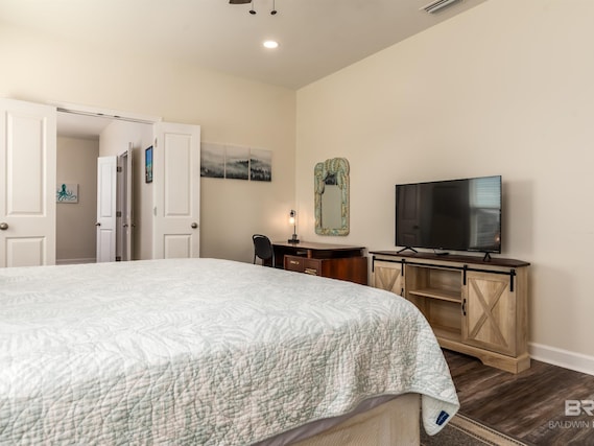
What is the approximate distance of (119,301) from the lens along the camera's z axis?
4.33ft

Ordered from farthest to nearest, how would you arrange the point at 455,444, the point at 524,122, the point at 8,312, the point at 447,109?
the point at 447,109 → the point at 524,122 → the point at 455,444 → the point at 8,312

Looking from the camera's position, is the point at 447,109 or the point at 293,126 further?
the point at 293,126

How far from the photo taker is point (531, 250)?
2.94m

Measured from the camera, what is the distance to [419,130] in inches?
151

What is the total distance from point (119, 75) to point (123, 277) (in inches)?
126

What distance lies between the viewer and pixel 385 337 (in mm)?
1237

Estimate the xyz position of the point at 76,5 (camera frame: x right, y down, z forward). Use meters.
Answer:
(-1.90, -1.87, 3.31)

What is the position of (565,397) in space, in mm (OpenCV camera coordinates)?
(1608, 1044, 2270)

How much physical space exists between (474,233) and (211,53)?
333 centimetres

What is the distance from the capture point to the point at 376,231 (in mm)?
4292

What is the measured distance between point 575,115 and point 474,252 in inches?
48.4

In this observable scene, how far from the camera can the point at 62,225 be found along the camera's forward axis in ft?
25.5

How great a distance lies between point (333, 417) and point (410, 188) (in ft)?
9.43

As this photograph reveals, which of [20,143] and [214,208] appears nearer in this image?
[20,143]

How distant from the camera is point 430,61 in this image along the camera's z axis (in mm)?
3700

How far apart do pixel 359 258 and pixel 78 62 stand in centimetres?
365

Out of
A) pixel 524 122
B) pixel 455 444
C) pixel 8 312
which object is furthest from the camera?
pixel 524 122

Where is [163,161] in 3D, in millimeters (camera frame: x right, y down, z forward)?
(-1537, -709, 4406)

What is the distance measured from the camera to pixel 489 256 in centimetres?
298

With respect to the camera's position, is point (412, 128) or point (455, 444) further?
point (412, 128)

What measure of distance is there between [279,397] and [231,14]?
3412 millimetres

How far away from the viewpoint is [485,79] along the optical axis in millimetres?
3254
